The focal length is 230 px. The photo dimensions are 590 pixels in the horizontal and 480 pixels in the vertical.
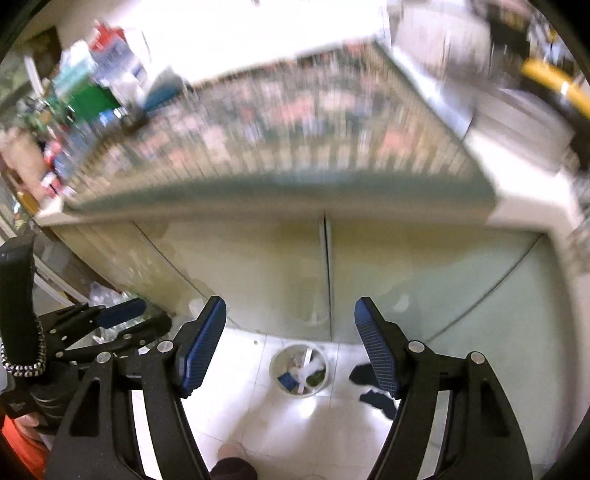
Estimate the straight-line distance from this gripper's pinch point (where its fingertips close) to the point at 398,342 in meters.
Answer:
0.070

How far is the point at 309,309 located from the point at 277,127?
0.373 metres

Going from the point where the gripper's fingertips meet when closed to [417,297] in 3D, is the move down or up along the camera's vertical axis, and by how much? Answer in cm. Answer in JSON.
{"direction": "down", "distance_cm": 5.9}

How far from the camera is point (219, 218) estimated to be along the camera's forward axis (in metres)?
0.269

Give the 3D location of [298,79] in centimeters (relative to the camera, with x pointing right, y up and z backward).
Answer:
(2.3, 36.9, -41.0)

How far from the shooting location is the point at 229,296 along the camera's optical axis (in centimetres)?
51.2

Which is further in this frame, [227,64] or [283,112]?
[227,64]

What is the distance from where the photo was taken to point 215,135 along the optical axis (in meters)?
0.270

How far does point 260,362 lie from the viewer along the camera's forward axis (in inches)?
30.68

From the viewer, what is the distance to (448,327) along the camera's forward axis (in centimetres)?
46.0

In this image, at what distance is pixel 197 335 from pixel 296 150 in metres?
0.179

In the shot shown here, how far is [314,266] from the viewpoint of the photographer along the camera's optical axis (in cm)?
32.1

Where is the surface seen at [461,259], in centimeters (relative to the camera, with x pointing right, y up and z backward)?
(23.4, -2.0, -24.2)

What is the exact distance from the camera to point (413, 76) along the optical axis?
0.284 m

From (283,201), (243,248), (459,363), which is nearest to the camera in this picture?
(459,363)

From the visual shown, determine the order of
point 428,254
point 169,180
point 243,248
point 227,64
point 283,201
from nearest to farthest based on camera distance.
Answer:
point 283,201 < point 169,180 < point 428,254 < point 243,248 < point 227,64

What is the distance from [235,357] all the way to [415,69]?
1.040m

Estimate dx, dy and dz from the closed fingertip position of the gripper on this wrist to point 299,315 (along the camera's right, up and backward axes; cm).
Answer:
(2.6, -13.7, -40.5)

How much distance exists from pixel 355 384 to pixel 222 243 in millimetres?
695

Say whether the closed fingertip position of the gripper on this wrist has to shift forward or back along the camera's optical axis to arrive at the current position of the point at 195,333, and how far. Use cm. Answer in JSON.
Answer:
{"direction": "back", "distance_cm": 5.2}

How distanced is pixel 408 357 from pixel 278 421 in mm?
820

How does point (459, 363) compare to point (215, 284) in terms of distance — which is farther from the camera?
point (215, 284)

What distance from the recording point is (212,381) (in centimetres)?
75.1

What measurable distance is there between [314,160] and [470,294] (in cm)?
37.9

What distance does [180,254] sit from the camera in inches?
14.92

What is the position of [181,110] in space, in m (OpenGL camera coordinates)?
(-0.266, 0.332, -0.449)

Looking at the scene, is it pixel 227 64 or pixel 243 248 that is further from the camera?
pixel 227 64
